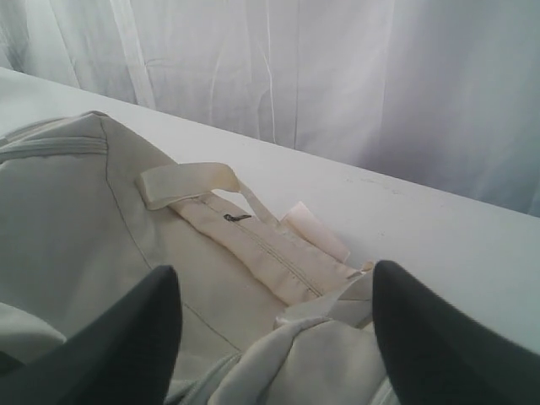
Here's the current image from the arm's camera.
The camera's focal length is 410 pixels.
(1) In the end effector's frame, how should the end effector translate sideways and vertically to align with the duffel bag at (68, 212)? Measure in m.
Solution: left by 0.187 metres / down by 0.089 metres
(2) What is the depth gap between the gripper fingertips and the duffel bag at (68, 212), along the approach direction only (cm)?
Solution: 26.2 centimetres
